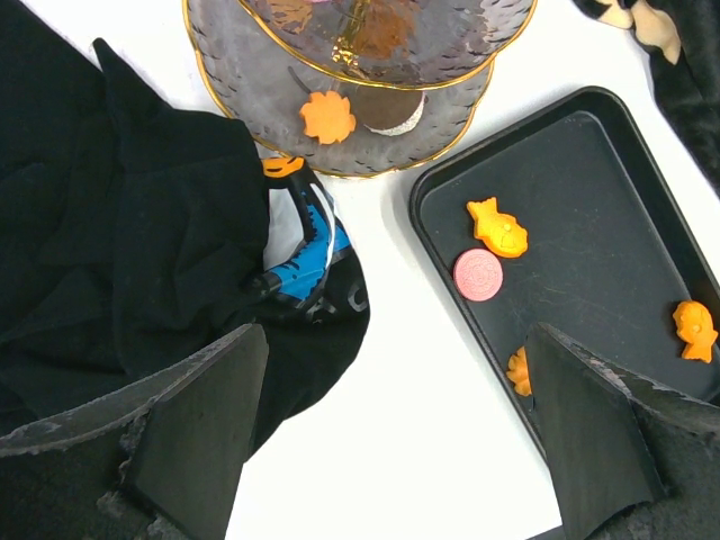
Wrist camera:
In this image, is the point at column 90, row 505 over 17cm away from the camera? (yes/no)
No

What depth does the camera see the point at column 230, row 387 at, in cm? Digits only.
11.8

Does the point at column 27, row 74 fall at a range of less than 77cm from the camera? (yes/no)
Yes

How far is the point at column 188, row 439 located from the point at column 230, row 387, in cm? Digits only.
2.3

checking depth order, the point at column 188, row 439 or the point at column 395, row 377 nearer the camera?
point at column 188, row 439

